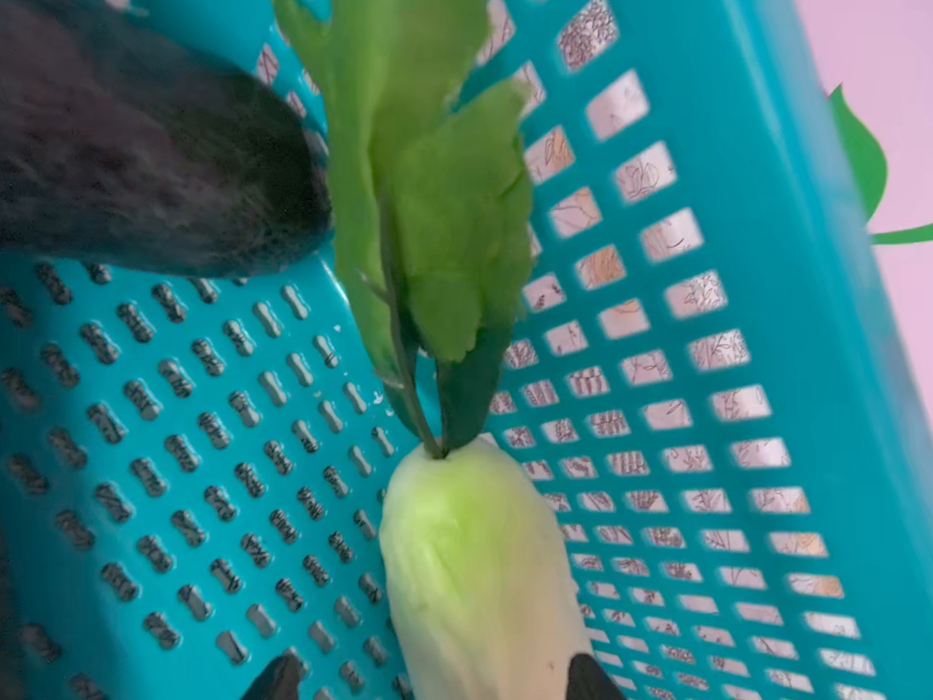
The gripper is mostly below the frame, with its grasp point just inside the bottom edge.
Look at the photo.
Query: Is the gripper's aim off the white toy radish seen at (x=482, y=588) by no more than 1 in? (Y/N)
Result: Y
Query: Quick sanity check: is the dark rough-skinned vegetable seen at (x=84, y=160) closer than 6.3 in to the end effector tips? (Y/N)
Result: Y
